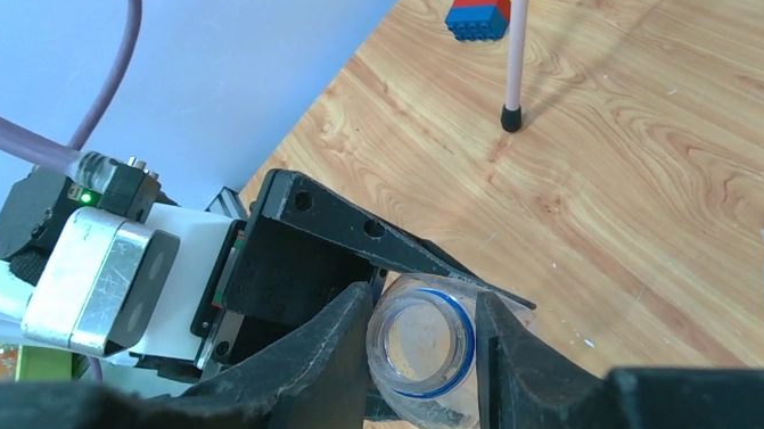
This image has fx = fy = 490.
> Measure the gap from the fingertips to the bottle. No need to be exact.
17 mm.
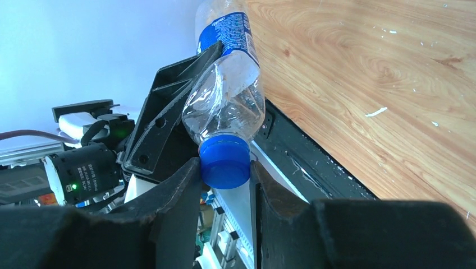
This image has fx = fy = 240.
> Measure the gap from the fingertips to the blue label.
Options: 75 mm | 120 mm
120 mm
